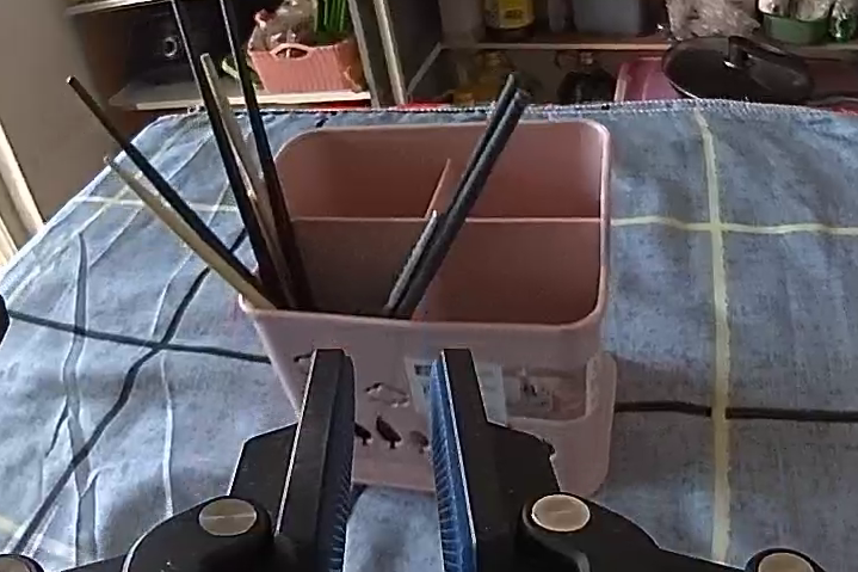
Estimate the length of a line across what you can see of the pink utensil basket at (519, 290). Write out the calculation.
Physical span ≈ 14.6 cm
Edges: (248, 313), (606, 305)
Span in the image = sqrt((606 - 248)^2 + (313 - 305)^2) = 358 px
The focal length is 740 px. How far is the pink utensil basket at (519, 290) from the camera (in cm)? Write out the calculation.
Distance from the camera = focal length * physical span / span in the image = 740 * 14.6 / 358 = 30.2 cm
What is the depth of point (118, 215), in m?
0.607
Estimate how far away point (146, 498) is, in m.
0.341
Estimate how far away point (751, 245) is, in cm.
41.7
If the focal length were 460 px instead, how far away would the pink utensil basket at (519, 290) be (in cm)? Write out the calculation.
Distance from the camera = focal length * physical span / span in the image = 460 * 14.6 / 358 = 18.8 cm
